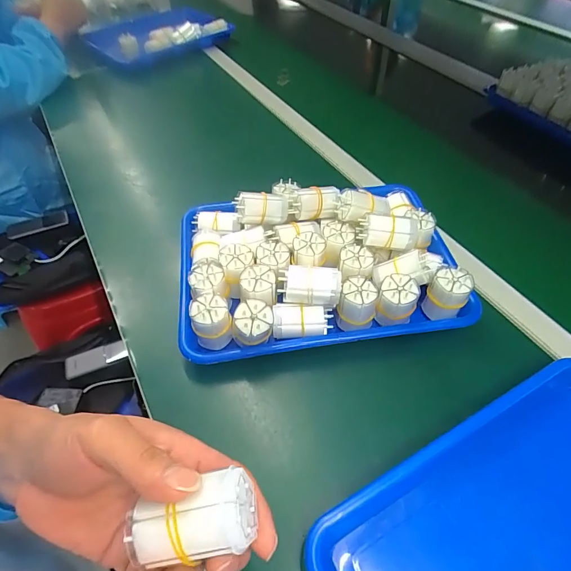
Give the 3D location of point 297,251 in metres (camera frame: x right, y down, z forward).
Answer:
(0.014, -0.039, 0.439)

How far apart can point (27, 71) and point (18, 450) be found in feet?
2.912

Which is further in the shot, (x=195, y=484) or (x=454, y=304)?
(x=454, y=304)

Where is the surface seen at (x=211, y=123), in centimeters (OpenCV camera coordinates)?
(-17.9, -39.2, 93.2)

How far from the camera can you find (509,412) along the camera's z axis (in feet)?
1.168

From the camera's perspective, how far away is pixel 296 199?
475 millimetres

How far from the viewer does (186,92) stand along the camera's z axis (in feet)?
2.933

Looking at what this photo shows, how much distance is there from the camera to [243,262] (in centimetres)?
42.7

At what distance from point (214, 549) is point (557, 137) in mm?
837

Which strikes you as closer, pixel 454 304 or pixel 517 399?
pixel 517 399

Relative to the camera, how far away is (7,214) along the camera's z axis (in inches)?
39.89

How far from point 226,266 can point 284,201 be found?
0.412ft

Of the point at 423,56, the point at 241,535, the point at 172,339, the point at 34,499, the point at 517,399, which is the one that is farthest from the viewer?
the point at 172,339

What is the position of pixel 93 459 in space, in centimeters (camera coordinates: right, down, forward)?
(-9.9, 9.0, 19.8)

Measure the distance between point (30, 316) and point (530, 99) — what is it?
111.1cm

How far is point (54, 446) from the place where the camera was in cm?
20.7

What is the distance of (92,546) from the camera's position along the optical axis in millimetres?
219

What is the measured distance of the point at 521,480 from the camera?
33.5 centimetres

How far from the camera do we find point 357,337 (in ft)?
1.321

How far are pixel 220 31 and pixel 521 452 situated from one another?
43.36 inches

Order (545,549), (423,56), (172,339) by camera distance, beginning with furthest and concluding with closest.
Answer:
(172,339), (423,56), (545,549)

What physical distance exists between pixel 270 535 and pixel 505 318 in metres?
0.371

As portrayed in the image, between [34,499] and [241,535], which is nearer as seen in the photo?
[241,535]
